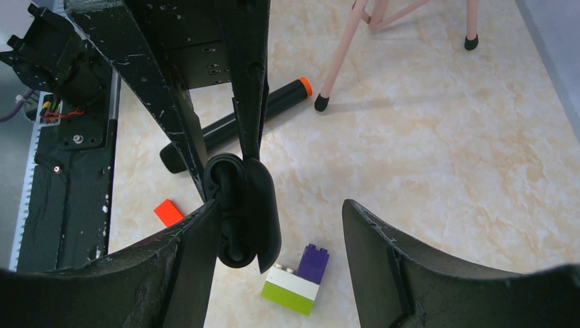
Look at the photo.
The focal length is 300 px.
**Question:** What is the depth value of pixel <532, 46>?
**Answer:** 49.6 cm

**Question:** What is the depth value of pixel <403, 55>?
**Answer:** 49.5 cm

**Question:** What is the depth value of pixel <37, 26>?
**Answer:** 35.0 cm

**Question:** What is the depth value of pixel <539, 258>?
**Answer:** 39.2 cm

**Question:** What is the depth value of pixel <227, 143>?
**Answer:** 44.9 cm

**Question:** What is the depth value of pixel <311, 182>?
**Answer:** 43.2 cm

